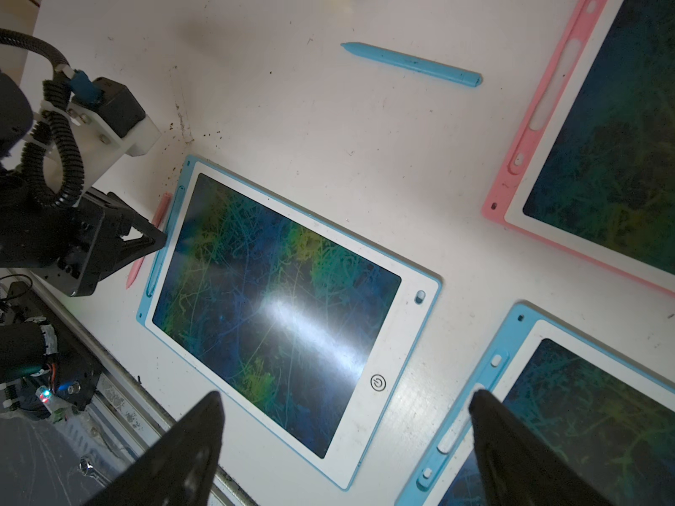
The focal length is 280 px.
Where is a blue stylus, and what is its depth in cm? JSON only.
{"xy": [468, 78], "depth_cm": 21.6}
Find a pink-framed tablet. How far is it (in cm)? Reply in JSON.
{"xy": [619, 180], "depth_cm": 18.3}
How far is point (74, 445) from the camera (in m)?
0.371
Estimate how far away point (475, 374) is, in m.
0.211
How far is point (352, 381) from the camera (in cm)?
24.3
